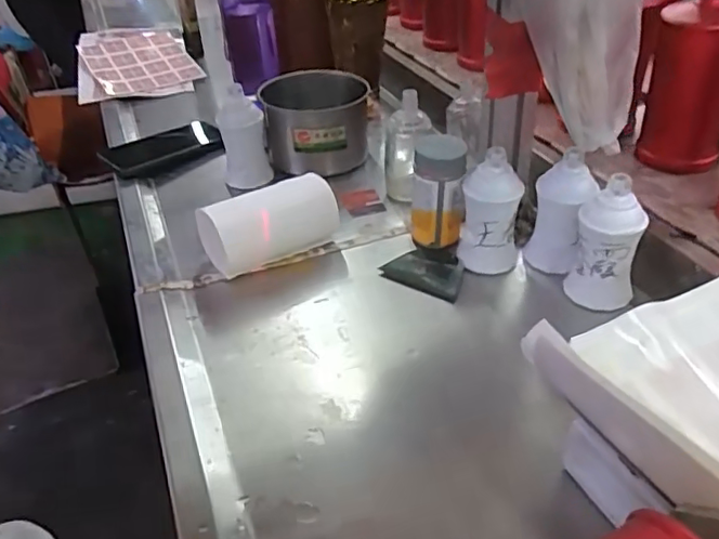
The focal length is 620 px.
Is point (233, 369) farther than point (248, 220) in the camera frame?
No

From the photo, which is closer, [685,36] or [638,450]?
[638,450]

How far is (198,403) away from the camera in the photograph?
1.587 feet

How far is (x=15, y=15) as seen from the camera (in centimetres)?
223.4

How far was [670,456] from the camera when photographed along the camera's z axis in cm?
31.3

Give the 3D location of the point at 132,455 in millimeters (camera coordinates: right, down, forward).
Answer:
(-426, 348, 1163)

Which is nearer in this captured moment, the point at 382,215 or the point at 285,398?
the point at 285,398

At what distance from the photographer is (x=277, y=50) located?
3.400 ft

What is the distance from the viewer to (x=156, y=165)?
31.06 inches

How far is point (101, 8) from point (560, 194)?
1.729 m

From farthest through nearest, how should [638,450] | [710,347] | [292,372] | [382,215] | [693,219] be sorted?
[382,215] → [693,219] → [292,372] → [710,347] → [638,450]

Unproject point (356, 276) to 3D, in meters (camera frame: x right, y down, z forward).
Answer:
(-0.003, 0.007, 0.624)

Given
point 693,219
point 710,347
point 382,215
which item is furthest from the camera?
point 382,215

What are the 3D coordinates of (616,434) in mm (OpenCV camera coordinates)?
(140, 90, 335)

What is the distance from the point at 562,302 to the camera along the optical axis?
1.977 ft

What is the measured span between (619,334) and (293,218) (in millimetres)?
339

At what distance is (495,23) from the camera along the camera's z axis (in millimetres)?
570

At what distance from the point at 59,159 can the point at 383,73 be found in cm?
85.0

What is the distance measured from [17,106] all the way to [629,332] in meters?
1.537

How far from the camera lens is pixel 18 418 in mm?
1246

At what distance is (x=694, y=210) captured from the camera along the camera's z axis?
62.1 cm

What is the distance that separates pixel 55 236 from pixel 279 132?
135.2 centimetres

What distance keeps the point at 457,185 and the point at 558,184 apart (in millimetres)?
94
